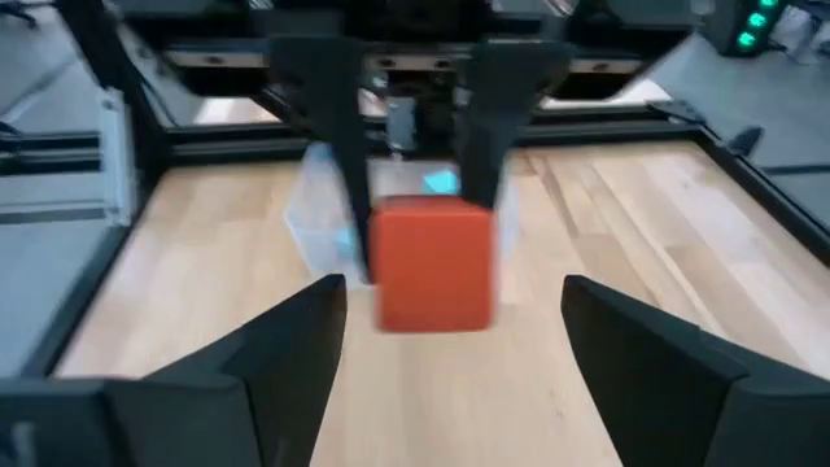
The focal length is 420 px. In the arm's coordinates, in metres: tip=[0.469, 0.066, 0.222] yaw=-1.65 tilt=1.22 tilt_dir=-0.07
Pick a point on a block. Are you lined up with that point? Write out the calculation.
Block: at (435, 265)
Where the gripper would land if lowered vertically: (454, 301)
Gap right in the image ≈ -0.005 m
Gap up in the image ≈ 0.001 m
Image right, in the arm's axes = (cos(yaw), sin(yaw)) = (cos(-1.65), sin(-1.65)) = (-0.079, -0.997)
Image up, in the arm's axes = (-sin(yaw), cos(yaw)) = (0.997, -0.079)
Move = gap right × image right + gap up × image up = -0.005 × (-0.079, -0.997) + 0.001 × (0.997, -0.079) = (0.001, 0.005) m
New position = tip + move = (0.469, 0.066) + (0.001, 0.005) = (0.470, 0.071) m
Distance to move = √(0.001² + 0.005²) = 0.005 m
Lined up (within 0.02 m)? 0.005 < 0.02, so yes
